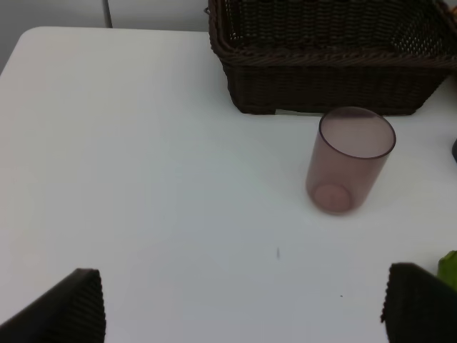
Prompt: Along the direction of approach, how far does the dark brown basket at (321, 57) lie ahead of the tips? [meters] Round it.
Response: Approximately 0.37 m

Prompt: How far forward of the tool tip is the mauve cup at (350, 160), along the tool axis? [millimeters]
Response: Approximately 248 mm

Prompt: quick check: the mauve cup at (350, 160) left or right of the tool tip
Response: Right

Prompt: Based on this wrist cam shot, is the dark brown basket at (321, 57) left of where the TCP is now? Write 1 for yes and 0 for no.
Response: 0

